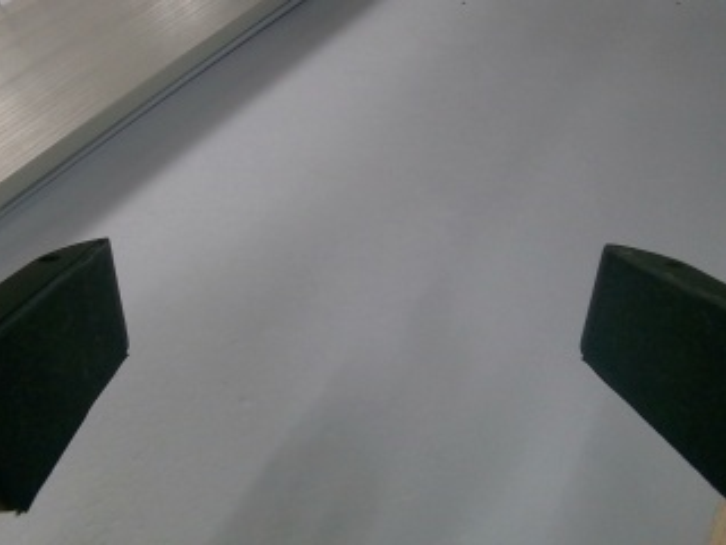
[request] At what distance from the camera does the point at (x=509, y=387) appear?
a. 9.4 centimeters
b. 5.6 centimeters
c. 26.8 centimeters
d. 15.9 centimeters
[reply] d.
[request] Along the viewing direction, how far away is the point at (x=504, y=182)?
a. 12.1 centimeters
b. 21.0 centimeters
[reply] b.
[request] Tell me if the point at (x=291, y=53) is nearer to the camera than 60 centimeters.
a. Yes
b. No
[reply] a.
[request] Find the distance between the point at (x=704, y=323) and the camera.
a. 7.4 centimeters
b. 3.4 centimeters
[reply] a.
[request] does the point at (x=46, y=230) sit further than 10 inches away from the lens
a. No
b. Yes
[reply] a.
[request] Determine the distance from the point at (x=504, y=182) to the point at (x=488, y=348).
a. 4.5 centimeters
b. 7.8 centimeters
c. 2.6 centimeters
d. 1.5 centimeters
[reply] b.
